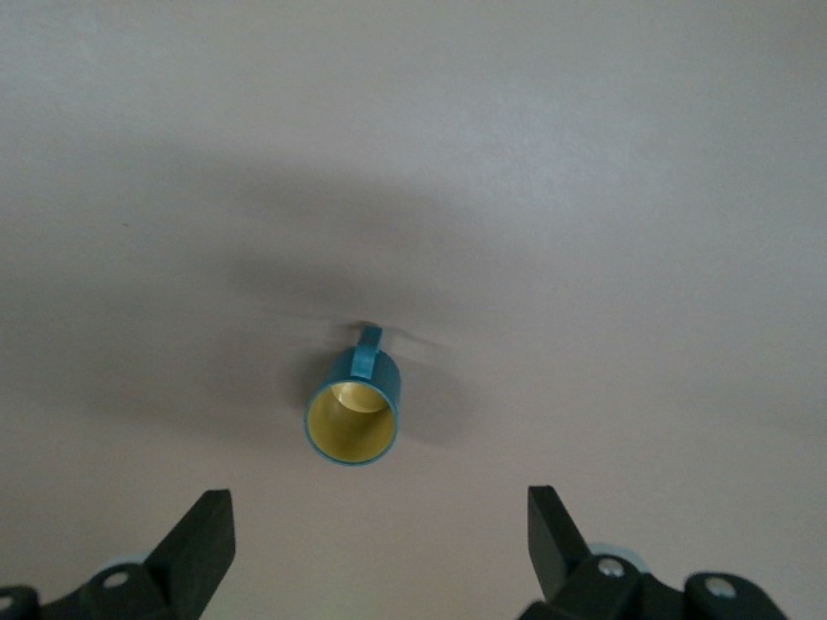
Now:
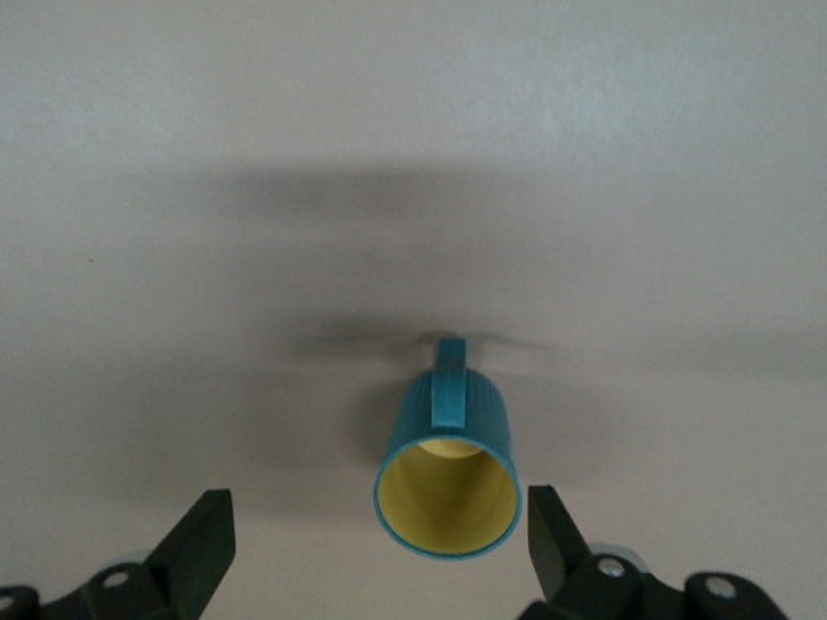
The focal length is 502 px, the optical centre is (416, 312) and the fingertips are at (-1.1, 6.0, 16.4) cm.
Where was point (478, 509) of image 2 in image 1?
[366, 438]
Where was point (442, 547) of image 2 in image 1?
[341, 456]
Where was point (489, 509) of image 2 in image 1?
[372, 438]
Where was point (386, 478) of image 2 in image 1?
[314, 407]
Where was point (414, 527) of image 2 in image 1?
[325, 442]
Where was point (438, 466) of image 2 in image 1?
[345, 412]
